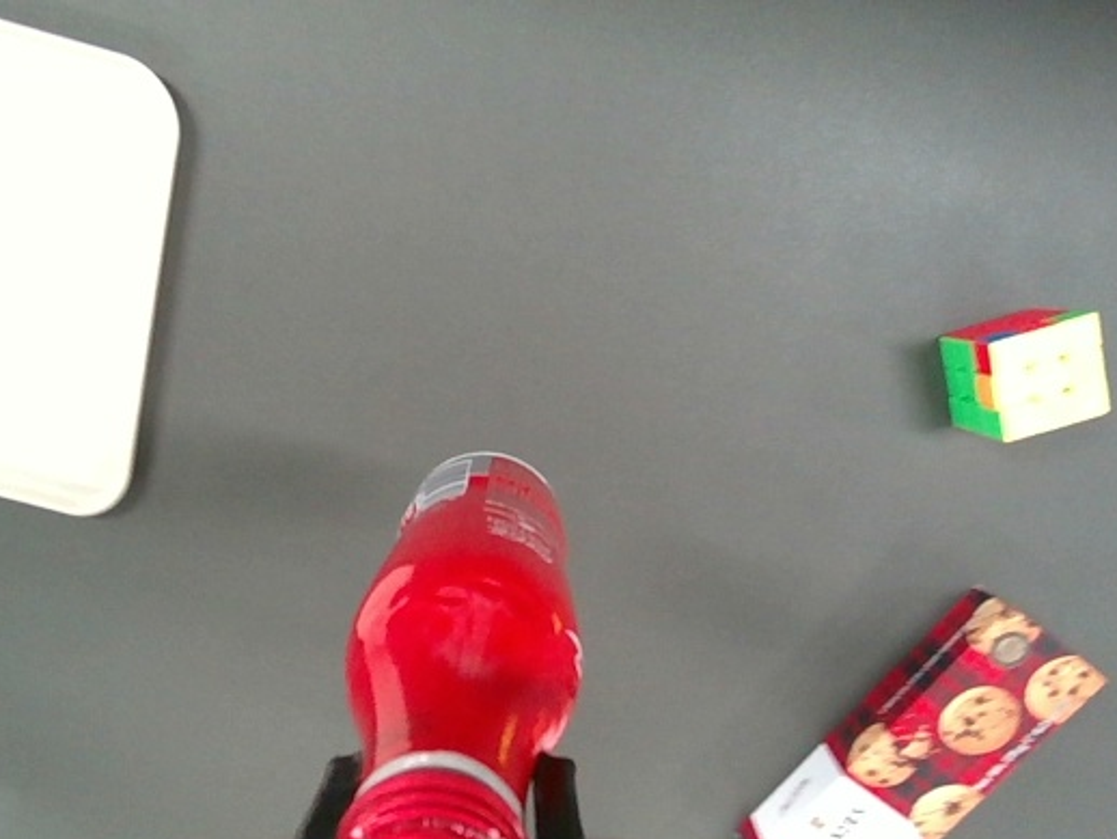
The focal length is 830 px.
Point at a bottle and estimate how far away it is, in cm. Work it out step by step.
Location: (462, 626)
Edges: (354, 720), (559, 736)
Apparent size = √((559 − 354)² + (736 − 720)²) = 206 px
True size ≈ 4.1 cm
Depth = focal length × true size / apparent size = 830 × 4.1 / 206 = 16.5 cm
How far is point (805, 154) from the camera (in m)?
0.464
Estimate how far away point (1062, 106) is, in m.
0.455
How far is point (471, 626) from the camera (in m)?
0.169
